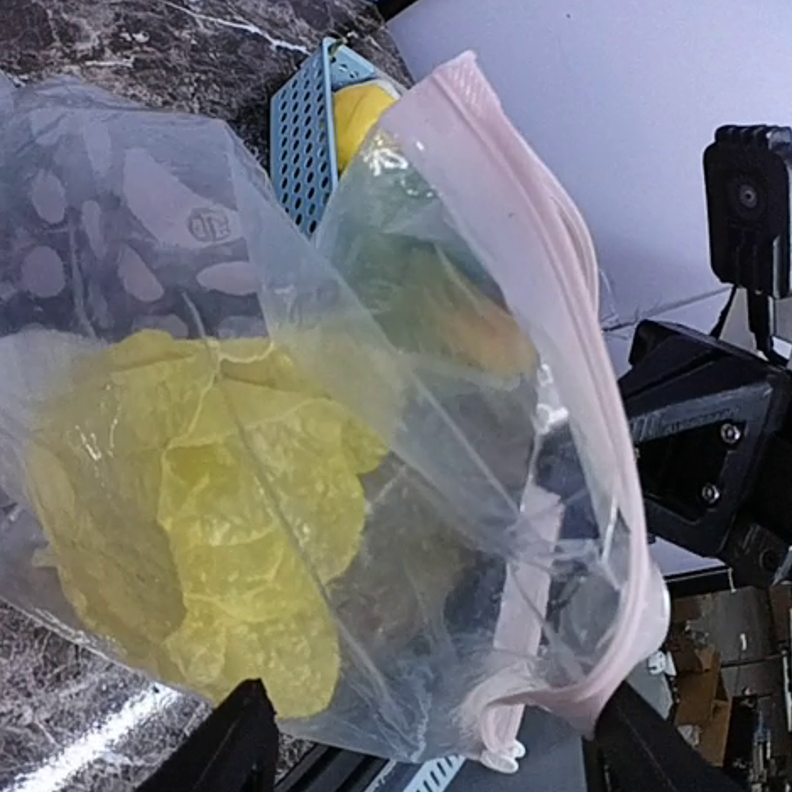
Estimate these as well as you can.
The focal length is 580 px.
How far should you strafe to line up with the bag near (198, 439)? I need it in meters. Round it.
left 0.07 m

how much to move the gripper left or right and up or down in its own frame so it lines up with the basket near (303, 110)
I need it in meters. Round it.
left 0.10 m / up 0.13 m

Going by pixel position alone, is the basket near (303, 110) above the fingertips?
yes

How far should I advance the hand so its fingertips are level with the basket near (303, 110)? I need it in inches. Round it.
16 in

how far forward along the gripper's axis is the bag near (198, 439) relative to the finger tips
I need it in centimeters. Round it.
8 cm

